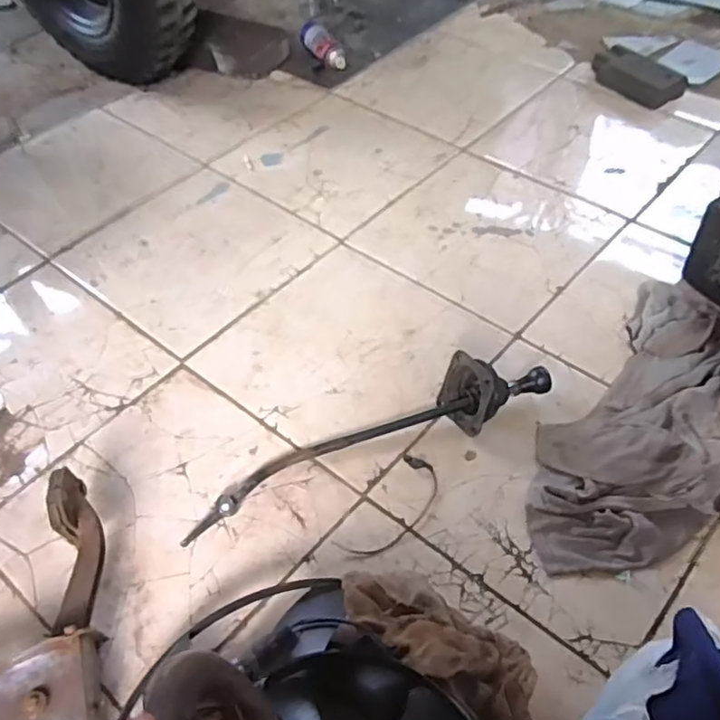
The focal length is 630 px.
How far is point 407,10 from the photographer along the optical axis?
5.727 feet

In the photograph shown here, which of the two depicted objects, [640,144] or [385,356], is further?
[640,144]

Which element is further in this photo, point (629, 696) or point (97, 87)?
point (97, 87)

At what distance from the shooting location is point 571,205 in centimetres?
127.8

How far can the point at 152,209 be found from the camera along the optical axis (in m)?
1.276

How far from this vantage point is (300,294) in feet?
3.745

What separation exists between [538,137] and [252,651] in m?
1.206

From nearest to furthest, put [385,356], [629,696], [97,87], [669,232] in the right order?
[629,696], [385,356], [669,232], [97,87]

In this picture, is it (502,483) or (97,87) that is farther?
(97,87)

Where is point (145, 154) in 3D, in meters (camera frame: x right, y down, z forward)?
(-0.447, -0.418, 1.384)

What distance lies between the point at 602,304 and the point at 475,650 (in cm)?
67.5

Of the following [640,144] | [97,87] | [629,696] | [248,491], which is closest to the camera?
[629,696]

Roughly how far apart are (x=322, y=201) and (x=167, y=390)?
0.519m

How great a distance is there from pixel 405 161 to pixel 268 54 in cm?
47.3

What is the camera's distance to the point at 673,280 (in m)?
1.126

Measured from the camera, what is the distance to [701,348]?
38.10 inches

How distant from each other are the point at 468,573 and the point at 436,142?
95.7cm

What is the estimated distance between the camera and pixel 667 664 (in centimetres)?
35.3

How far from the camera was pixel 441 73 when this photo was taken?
1578mm

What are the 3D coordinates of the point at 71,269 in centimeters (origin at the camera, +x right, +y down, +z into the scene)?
(-52.7, -15.8, 119.1)

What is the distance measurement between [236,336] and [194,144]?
0.546 metres

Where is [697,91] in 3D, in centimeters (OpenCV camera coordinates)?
(76.1, -59.1, 149.3)

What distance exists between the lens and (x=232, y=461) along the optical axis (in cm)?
92.1
